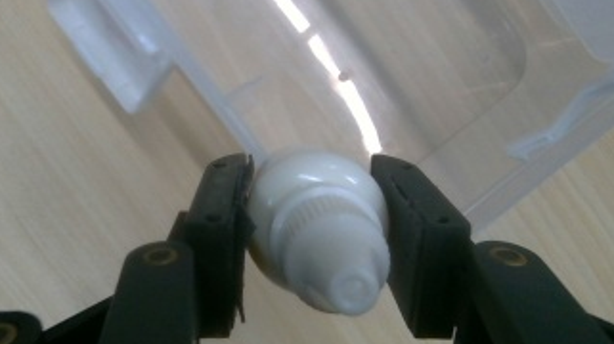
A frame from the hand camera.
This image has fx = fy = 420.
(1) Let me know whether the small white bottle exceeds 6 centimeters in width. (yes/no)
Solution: no
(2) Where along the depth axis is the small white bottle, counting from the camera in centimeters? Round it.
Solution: 8 centimeters
